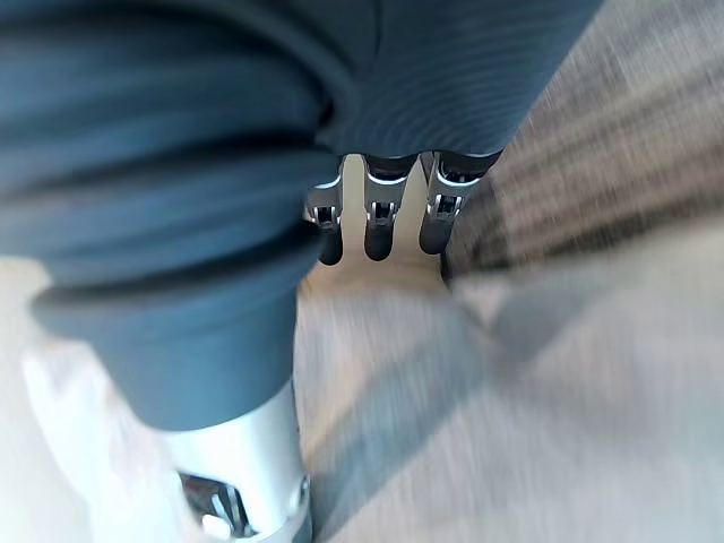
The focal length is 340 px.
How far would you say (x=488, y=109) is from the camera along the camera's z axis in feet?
0.28

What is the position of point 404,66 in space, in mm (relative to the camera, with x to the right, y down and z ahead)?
(10, -43, 67)

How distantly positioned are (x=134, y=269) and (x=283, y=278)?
0.02m

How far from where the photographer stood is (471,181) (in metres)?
0.14

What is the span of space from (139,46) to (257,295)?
3.6 cm

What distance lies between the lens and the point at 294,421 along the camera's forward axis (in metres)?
0.08

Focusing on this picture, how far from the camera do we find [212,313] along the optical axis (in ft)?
0.18

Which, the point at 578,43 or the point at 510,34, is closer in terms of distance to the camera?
the point at 510,34

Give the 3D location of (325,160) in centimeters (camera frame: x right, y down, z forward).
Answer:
(-0.5, -2.4, 6.5)

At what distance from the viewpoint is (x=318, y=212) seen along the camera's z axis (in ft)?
0.47

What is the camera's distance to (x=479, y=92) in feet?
0.26

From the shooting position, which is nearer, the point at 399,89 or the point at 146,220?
the point at 146,220

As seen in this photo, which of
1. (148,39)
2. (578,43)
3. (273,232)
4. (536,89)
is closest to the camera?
(148,39)

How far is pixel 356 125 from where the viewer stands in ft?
0.25

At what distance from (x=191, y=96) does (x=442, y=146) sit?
74 mm

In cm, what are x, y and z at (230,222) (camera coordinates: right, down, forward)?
(-1.9, -1.0, 5.3)

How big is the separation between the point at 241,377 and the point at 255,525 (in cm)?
3.6

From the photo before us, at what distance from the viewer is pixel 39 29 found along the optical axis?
0.113ft

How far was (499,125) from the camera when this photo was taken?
3.62 inches

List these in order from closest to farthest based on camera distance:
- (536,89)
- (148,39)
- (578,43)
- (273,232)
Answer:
1. (148,39)
2. (273,232)
3. (536,89)
4. (578,43)

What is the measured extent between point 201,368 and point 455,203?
0.14 meters

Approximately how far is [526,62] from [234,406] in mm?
92

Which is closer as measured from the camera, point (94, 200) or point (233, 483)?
point (94, 200)
